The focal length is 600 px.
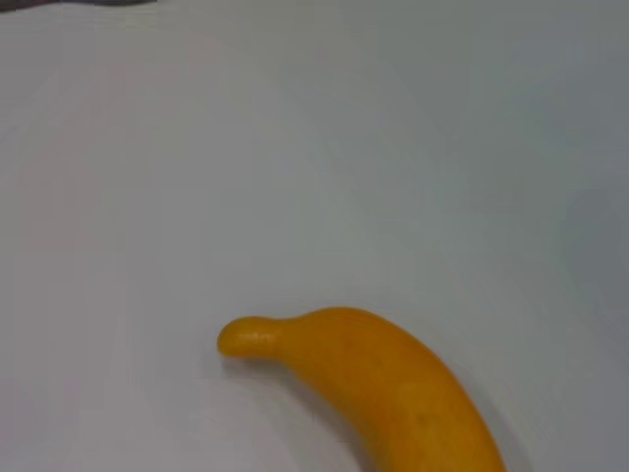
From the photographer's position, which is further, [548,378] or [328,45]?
[328,45]

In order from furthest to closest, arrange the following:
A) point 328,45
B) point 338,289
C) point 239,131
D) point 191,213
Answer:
point 328,45, point 239,131, point 191,213, point 338,289

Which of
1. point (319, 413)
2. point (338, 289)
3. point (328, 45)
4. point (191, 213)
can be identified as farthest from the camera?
point (328, 45)

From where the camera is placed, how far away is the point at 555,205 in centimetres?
30.4

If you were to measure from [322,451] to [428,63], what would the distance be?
0.261 meters

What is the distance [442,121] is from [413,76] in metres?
0.045

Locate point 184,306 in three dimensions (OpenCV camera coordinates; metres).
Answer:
(-0.056, 0.031, 0.271)

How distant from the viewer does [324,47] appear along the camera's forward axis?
15.76 inches

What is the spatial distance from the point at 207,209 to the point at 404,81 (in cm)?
15.4

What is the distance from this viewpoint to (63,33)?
0.418 m

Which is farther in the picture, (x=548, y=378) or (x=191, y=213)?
(x=191, y=213)

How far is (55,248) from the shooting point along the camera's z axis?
0.981 feet

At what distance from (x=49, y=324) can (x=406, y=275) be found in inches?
6.38

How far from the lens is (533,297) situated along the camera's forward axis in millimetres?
267

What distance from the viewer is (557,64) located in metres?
0.381

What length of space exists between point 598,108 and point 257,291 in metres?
0.230

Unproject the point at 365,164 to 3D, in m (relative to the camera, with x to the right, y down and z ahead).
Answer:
(0.032, -0.041, 0.330)

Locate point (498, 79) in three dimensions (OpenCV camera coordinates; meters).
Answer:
(0.118, -0.099, 0.373)

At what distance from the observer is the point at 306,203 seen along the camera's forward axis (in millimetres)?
313

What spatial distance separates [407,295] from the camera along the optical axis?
0.270m

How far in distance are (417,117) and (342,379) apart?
0.647 ft

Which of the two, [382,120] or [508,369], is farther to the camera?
[382,120]

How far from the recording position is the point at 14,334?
0.867 feet
